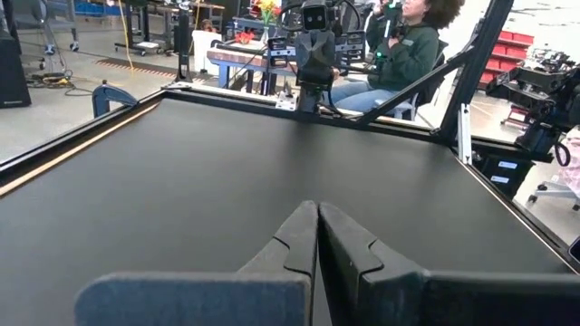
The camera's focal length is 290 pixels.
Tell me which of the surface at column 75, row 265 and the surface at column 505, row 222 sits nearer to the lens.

The surface at column 75, row 265

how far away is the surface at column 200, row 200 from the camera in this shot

38.3 centimeters

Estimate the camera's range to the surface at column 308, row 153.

56.5 centimeters

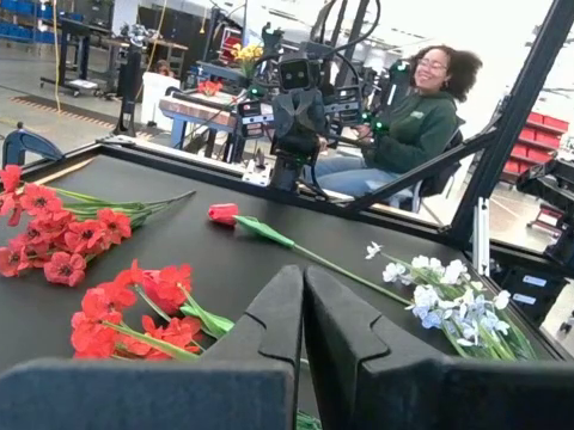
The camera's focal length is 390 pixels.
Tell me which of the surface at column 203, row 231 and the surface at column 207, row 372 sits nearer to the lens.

The surface at column 207, row 372

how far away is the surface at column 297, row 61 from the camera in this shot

56.0 centimeters

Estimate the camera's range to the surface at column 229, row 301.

40.3 centimeters

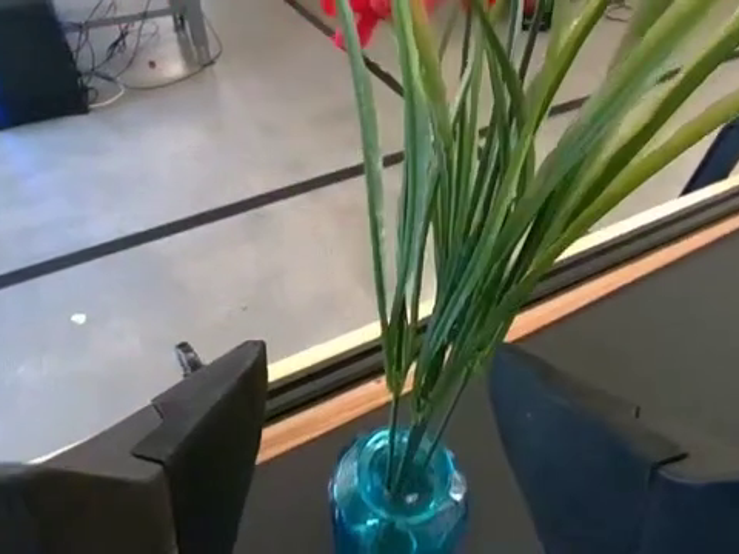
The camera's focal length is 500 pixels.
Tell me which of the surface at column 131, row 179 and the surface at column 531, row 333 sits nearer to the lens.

The surface at column 531, row 333

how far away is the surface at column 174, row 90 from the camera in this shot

262.0 centimeters

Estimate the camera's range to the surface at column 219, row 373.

8.5 centimeters

